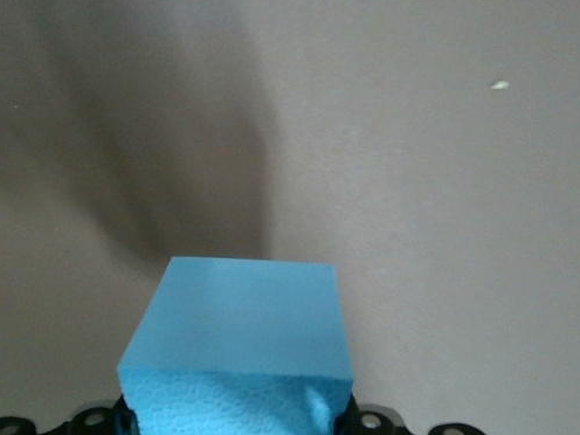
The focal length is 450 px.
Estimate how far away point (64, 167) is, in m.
0.20
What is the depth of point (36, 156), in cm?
19.2
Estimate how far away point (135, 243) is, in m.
0.21
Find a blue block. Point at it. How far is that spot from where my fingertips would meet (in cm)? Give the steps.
Where the fingertips would meet: at (244, 406), depth ≈ 16.4 cm
Blue block: at (236, 370), depth ≈ 11.0 cm
Ahead = object depth − fingertip depth = 11.0 − 16.4 = -5.4 cm
Right of the fingertips ≈ 0.2 cm
Down from the fingertips ≈ -2.9 cm
Distance = √(ahead² + right² + down²) = √((-5.4)² + 0.2² + (-2.9)²) = 6.1 cm
